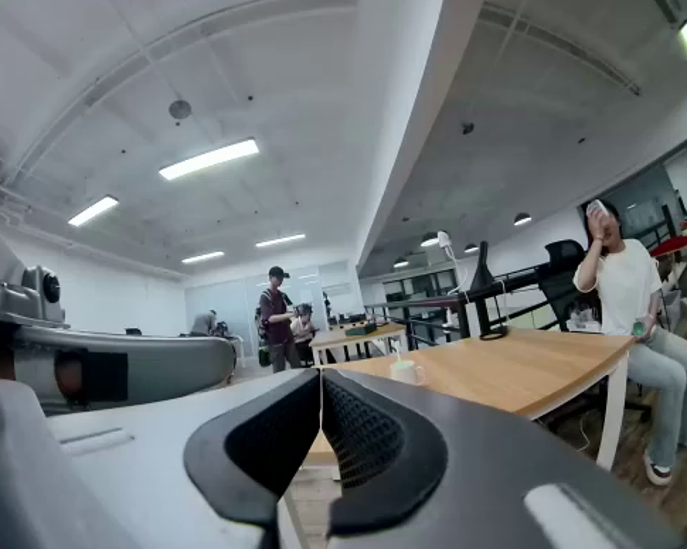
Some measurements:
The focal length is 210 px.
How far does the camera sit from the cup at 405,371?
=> Approx. 0.6 m
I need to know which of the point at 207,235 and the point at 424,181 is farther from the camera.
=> The point at 207,235
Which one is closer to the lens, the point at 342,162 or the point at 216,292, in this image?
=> The point at 342,162
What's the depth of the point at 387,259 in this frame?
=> Approx. 5.7 m
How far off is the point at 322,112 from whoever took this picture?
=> Approx. 2.3 m
